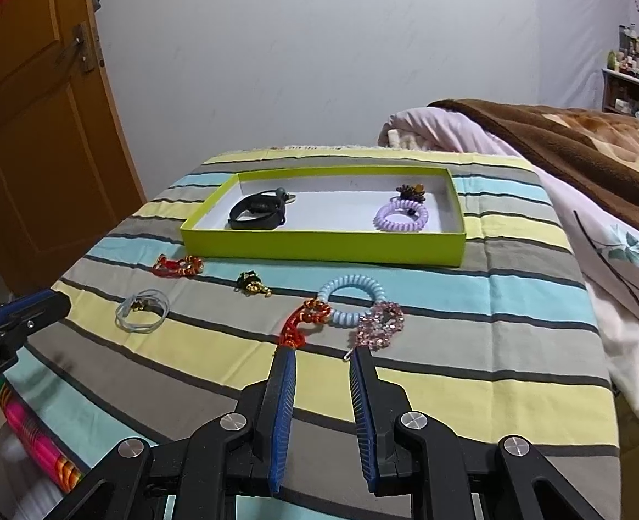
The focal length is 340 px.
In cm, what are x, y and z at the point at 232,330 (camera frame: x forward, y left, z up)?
(25.6, 6.8, -5.5)

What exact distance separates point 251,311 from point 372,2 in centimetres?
140.9

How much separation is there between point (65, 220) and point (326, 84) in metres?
1.210

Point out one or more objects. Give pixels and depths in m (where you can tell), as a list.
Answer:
- red knotted bracelet (303,324)
- green tray (323,245): 0.297 m

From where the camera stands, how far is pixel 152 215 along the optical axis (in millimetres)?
453

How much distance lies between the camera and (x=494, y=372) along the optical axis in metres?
0.192

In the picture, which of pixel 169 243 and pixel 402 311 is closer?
pixel 402 311

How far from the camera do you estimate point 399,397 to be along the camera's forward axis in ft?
0.289

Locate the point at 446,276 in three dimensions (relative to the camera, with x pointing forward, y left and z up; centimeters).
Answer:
(27.2, -10.7, -1.4)

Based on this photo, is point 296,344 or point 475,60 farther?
point 475,60

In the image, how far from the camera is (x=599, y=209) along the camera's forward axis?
0.396 m

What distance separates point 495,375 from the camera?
18.9 cm

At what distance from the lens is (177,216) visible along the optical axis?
43.7 cm

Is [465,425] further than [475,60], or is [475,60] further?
[475,60]

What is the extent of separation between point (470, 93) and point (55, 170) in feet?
6.021

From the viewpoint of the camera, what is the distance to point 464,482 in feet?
0.175

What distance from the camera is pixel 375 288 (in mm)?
265

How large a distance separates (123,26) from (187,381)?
4.739 ft
